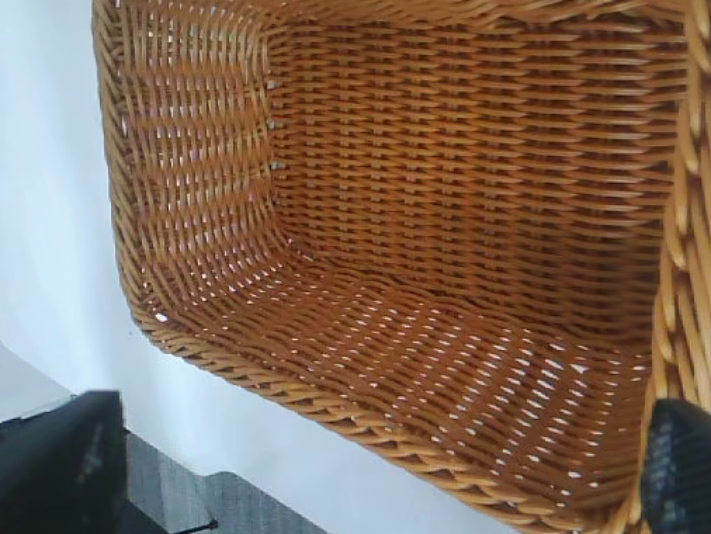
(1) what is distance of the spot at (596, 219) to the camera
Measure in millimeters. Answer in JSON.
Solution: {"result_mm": 270}
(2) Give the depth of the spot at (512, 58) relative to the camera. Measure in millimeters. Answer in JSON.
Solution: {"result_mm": 281}
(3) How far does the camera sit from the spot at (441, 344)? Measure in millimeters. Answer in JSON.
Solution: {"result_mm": 304}
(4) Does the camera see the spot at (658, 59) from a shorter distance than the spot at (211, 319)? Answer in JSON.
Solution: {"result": true}
